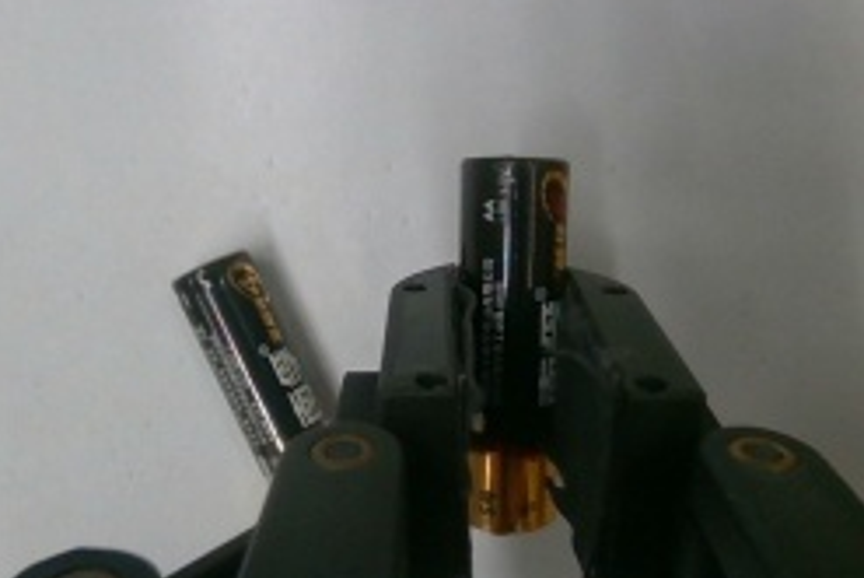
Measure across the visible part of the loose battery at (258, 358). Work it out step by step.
Real size ≈ 1.3 cm
Opposite edges: (218, 377), (285, 346)
Apparent size = √((285 - 218)² + (377 - 346)²) = 74 px
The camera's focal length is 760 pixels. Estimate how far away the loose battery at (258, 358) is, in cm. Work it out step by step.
Depth = focal length · real size / apparent size = 760 · 1.3 / 74 = 13.4 cm
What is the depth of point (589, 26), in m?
0.14
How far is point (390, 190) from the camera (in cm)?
13.9
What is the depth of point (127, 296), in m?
0.14
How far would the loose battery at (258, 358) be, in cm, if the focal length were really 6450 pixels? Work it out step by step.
Depth = focal length · real size / apparent size = 6450 · 1.3 / 74 = 113.3 cm
